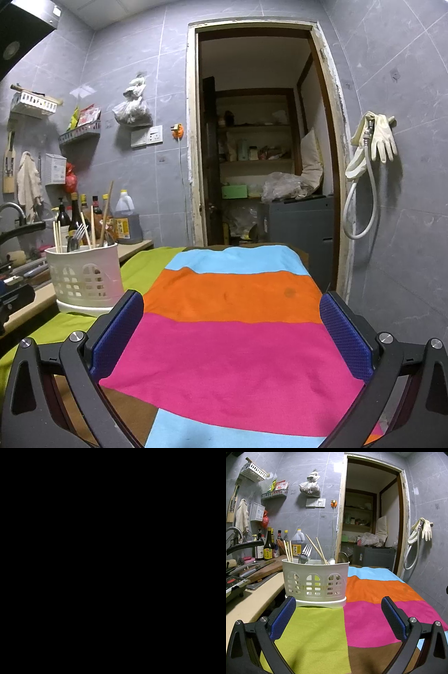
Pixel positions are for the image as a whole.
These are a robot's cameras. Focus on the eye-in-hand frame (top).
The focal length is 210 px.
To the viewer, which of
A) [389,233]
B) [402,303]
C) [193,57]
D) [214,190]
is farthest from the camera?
[214,190]

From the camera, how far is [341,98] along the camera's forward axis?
795 mm

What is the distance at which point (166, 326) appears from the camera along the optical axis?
0.961 ft

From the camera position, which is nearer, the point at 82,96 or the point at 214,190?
the point at 82,96

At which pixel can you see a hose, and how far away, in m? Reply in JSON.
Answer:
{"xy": [374, 196], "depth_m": 0.726}

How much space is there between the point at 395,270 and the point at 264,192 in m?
0.941

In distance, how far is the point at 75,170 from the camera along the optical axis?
3.226ft

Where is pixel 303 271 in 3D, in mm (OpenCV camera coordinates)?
(185, 110, 462)

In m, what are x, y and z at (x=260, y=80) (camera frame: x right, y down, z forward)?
(0.380, -1.564, 1.903)

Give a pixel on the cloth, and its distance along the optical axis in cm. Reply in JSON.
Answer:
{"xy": [231, 358], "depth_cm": 21.5}

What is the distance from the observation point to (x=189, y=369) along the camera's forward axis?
199 millimetres

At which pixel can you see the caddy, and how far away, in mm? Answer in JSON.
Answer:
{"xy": [85, 272], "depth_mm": 298}

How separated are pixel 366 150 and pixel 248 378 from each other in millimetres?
870

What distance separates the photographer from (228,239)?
204.8 centimetres

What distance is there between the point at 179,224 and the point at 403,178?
3.207ft

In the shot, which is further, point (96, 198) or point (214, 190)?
point (214, 190)

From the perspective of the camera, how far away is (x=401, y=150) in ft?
1.780

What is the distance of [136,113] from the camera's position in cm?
82.7

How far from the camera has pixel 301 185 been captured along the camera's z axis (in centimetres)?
132.3

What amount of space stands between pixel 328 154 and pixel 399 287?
1.106 meters
